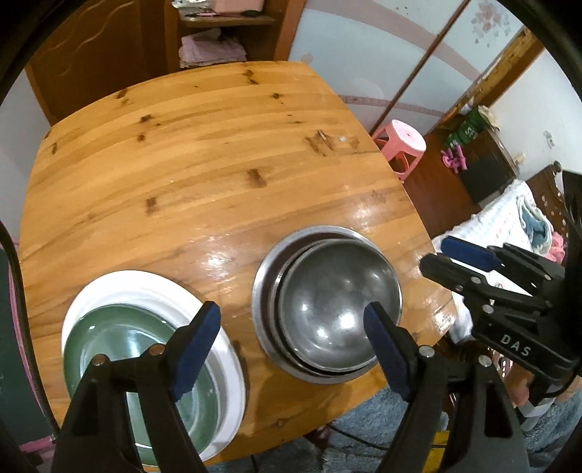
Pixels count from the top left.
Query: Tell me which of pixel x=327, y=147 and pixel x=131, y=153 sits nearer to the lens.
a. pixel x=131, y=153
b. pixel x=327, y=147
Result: a
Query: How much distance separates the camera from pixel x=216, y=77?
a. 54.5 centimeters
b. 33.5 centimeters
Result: b
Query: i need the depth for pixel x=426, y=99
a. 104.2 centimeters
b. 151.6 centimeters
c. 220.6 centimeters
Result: a
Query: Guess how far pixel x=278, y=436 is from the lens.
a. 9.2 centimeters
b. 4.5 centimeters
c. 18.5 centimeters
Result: c
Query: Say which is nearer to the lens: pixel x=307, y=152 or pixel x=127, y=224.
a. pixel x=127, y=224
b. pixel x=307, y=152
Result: a
